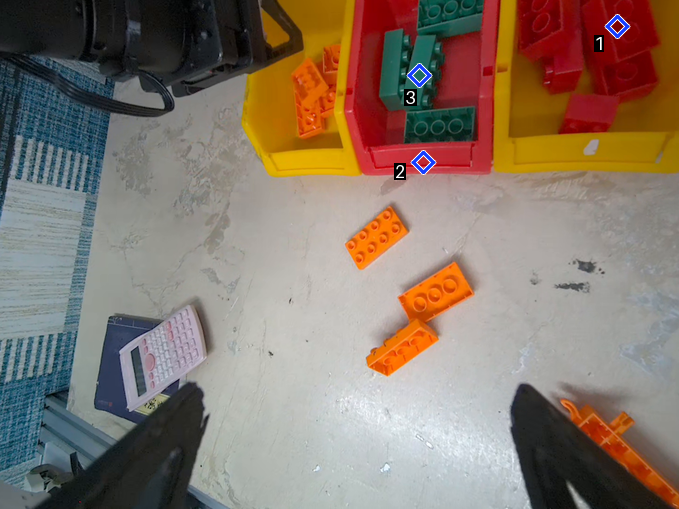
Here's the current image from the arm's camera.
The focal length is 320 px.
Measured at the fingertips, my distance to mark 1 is 0.29 m.
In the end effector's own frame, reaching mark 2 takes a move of 0.06 m to the right, 0.01 m up and 0.22 m forward.
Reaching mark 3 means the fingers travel 0.06 m to the right, 0.08 m up and 0.26 m forward.
